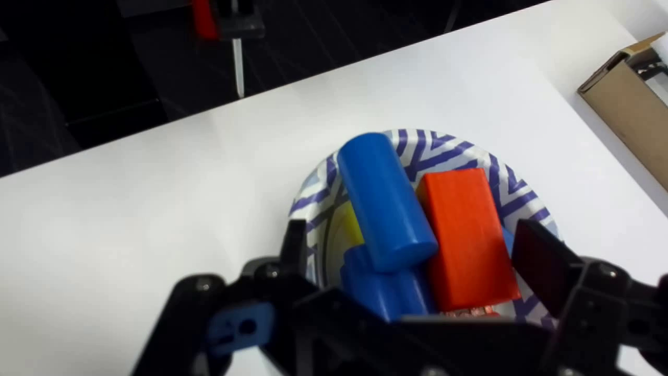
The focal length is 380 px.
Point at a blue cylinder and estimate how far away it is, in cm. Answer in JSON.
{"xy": [397, 233], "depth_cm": 16.3}
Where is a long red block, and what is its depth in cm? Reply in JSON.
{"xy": [472, 274], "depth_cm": 16.1}
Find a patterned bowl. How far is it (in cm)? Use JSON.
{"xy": [432, 152], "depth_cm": 22.4}
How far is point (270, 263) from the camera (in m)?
0.12
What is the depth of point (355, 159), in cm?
18.7
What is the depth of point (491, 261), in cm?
16.4
